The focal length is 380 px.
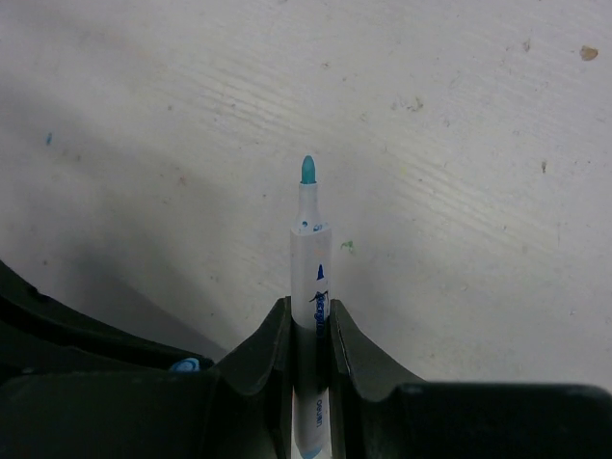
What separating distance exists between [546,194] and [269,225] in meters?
0.122

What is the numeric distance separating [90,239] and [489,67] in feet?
0.665

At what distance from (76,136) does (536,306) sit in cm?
23.0

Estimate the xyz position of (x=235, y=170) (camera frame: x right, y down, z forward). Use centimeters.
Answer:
(-3.3, -2.7, 17.7)

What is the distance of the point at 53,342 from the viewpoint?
0.439ft

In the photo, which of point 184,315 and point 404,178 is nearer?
point 404,178

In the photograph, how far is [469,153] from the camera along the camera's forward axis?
161 mm

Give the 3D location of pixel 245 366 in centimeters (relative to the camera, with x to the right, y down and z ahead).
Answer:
(-1.4, 3.1, 8.5)

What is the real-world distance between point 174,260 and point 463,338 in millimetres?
141

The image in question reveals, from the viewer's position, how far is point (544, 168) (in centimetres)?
15.7

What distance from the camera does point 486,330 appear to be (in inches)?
6.58

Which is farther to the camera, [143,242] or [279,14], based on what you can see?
[143,242]

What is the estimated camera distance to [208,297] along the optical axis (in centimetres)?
18.6

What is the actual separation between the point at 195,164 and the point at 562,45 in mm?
165

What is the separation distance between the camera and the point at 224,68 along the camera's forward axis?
173 mm

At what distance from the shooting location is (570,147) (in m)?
0.154

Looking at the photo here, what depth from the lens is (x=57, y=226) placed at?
195mm

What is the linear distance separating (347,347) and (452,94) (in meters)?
0.120

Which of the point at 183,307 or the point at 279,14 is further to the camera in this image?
the point at 183,307

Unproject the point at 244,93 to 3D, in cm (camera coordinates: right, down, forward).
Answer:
(-2.8, -6.2, 17.3)

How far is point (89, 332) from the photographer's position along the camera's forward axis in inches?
5.63
